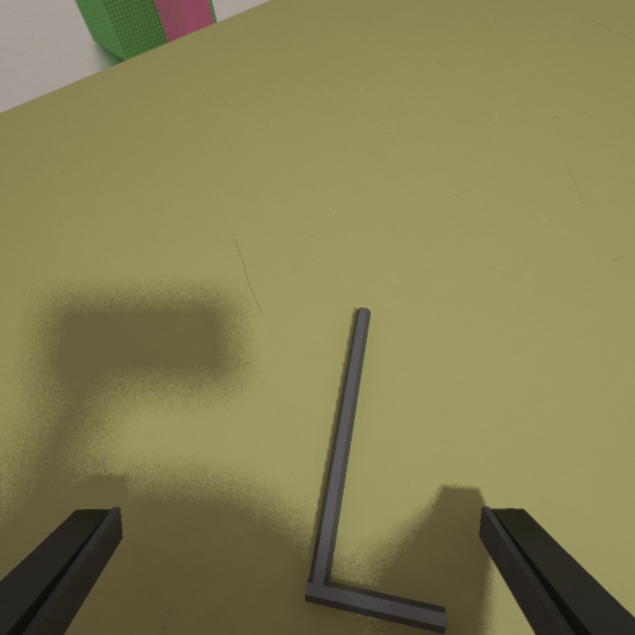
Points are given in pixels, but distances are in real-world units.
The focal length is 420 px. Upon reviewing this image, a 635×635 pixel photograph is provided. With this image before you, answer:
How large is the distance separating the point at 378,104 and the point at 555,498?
0.596 feet

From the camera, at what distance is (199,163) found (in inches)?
7.42

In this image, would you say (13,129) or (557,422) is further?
(13,129)

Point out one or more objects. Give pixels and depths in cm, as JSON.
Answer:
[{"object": "hex key", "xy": [331, 515], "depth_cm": 9.5}]

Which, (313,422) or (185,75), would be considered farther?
(185,75)

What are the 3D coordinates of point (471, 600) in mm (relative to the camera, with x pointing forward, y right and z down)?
(87, 32, 58)

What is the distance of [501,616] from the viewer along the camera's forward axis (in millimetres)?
85

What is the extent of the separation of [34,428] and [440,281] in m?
0.128

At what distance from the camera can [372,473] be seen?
0.341 feet

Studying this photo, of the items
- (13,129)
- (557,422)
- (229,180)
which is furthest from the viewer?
(13,129)

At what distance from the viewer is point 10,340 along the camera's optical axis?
13.9 cm

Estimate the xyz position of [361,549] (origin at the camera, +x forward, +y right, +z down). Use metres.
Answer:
(0.094, 0.010, 0.052)

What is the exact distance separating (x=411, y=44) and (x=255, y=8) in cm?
12.5

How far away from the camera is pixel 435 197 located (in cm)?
16.1

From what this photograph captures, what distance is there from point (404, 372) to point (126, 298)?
9.6 cm

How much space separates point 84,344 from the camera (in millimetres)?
135

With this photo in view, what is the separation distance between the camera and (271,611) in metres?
0.089

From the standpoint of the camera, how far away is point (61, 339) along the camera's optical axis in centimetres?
13.7
